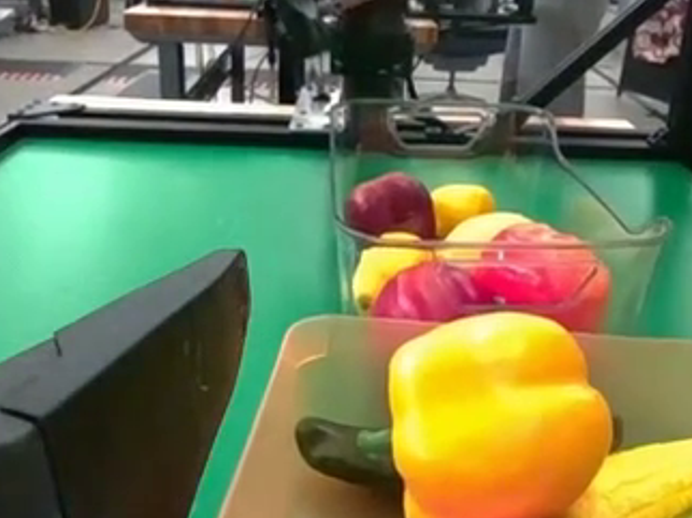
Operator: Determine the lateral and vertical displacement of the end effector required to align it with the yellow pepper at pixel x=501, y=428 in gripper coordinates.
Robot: 1.6cm to the right, 10.9cm down
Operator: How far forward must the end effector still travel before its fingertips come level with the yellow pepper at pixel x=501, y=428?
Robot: 9.4cm
